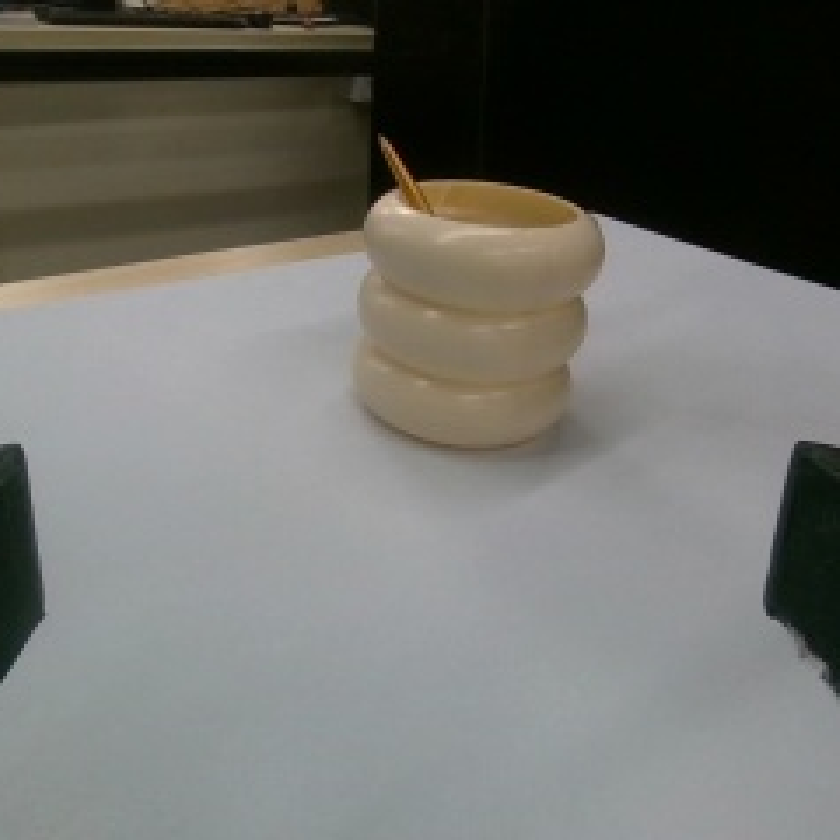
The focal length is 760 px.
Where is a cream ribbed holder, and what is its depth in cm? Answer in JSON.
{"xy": [470, 309], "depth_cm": 30.6}
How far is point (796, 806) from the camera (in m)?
0.195
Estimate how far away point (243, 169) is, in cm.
173.2
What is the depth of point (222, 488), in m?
0.304
